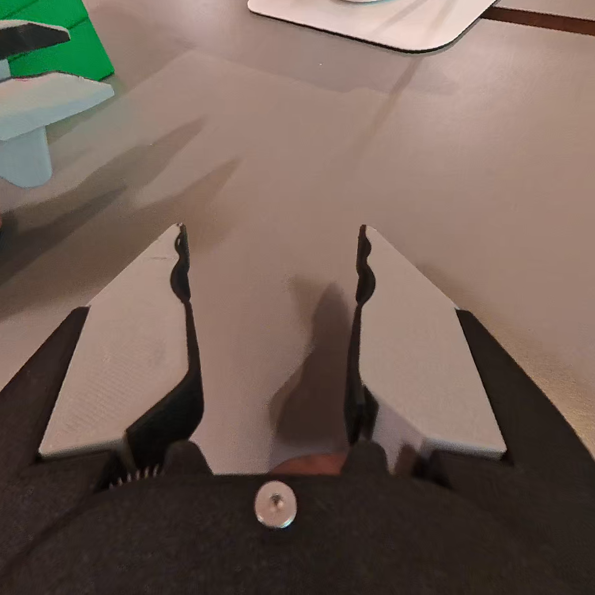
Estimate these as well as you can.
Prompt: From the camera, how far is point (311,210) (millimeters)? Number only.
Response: 213

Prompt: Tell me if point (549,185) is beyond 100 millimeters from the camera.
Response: Yep

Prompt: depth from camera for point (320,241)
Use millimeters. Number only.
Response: 202

